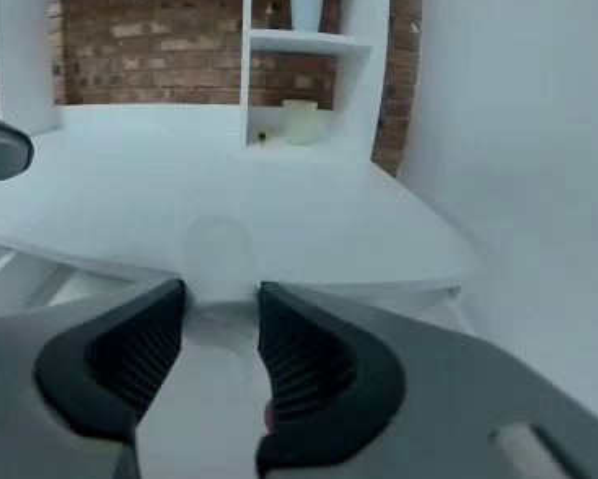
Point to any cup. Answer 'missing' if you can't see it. 308,8
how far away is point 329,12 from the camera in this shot Around 57.3 cm
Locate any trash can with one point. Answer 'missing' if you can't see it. missing
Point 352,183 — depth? Around 43.1 cm
